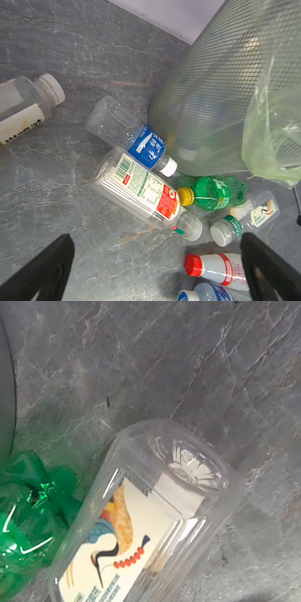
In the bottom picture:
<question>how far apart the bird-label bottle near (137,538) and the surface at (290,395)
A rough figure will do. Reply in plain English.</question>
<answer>Straight-line distance, the bird-label bottle near (137,538) to the surface at (290,395): 11 centimetres.</answer>
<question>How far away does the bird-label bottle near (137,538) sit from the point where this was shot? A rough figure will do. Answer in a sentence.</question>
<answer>From the viewpoint of this photo, the bird-label bottle near (137,538) is 14 centimetres away.</answer>
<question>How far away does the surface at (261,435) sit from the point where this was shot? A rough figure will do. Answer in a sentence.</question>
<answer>In this image, the depth of the surface at (261,435) is roughly 18 centimetres.</answer>
